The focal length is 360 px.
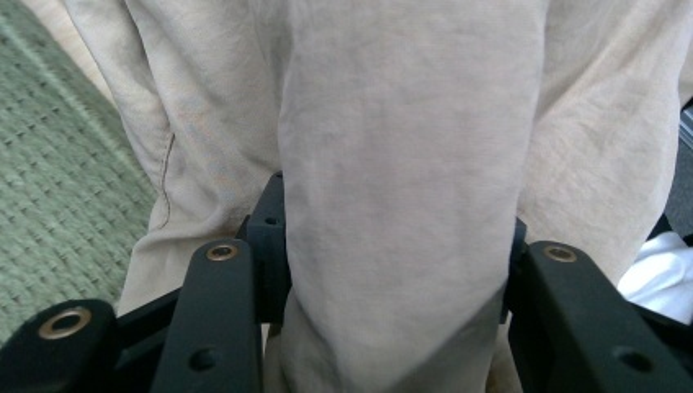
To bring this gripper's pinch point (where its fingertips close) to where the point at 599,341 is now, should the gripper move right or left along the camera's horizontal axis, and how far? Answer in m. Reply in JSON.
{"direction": "right", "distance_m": 0.027}

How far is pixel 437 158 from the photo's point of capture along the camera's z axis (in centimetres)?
6.3

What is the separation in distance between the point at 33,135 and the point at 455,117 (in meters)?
0.344

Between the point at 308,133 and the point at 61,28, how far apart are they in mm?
358

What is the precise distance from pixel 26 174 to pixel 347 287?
32.2 cm

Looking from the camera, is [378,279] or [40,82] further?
[40,82]

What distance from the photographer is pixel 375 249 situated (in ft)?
0.218

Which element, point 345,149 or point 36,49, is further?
point 36,49

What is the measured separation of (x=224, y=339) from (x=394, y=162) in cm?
4.0

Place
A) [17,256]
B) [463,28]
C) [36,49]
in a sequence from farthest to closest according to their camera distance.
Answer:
[36,49] > [17,256] > [463,28]

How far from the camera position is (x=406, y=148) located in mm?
63

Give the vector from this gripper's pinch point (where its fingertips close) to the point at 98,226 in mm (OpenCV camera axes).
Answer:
(-199, 17, 156)

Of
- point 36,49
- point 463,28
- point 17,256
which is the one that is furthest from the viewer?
point 36,49

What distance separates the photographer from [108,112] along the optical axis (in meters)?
0.286

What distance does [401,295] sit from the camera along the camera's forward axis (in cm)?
6.7

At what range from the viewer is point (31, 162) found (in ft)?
0.899

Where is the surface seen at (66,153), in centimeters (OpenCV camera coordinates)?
(-22.0, -3.4, 27.7)

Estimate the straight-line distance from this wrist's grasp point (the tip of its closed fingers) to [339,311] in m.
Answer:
0.048

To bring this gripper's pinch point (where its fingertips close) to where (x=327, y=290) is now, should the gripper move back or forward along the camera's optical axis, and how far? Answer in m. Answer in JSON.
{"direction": "back", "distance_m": 0.043}

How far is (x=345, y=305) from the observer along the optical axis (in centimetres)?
6.9

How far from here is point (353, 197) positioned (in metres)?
0.066

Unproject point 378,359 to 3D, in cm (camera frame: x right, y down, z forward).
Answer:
(0.7, 3.2, 6.9)

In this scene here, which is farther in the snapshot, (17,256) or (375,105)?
(17,256)

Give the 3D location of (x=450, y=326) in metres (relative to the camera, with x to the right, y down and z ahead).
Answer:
(0.021, 0.026, 0.069)

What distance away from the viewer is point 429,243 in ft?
0.215

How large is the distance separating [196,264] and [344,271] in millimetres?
30
